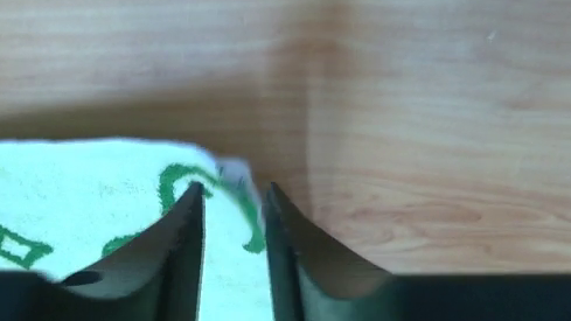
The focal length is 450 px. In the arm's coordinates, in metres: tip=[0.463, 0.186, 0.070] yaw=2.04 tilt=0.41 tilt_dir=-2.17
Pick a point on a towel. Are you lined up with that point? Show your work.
Towel: at (41, 207)
Spot straight below the gripper: (259, 125)
Error right in the image ≈ -0.117 m
Error up in the image ≈ -0.062 m
Image right, in the arm's axes = (cos(yaw), sin(yaw)) = (cos(2.04), sin(2.04)) = (-0.452, 0.892)
Image up, in the arm's axes = (-sin(yaw), cos(yaw)) = (-0.892, -0.452)
Move = error right · image right + error up · image up = -0.117 · (-0.452, 0.892) + (-0.062) · (-0.892, -0.452) = (0.108, -0.076) m
New position = tip + move = (0.463, 0.186) + (0.108, -0.076) = (0.571, 0.110) m
Length of the move = √(0.108² + (-0.076)²) = 0.132 m
Lined up (within 0.02 m)? 0.132 ≥ 0.02, so no
